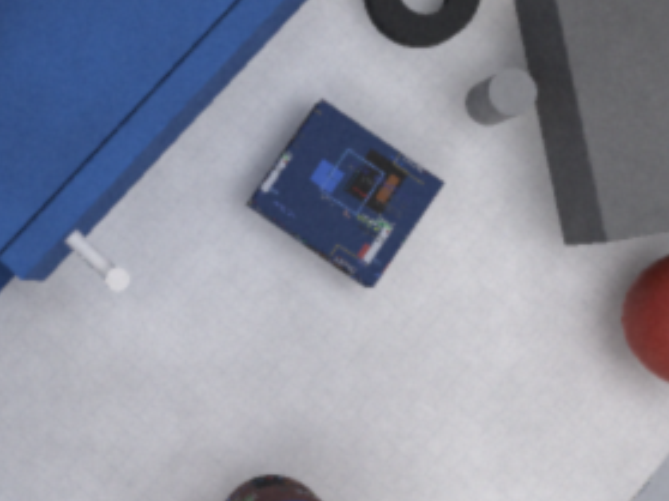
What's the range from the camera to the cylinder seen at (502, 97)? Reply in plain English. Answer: The image puts the cylinder seen at (502, 97) at a depth of 80.9 cm.
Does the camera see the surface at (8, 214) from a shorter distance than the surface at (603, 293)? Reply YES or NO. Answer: YES
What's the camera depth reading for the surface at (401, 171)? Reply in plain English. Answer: Relative to the camera, the surface at (401, 171) sits at a depth of 82.0 cm.
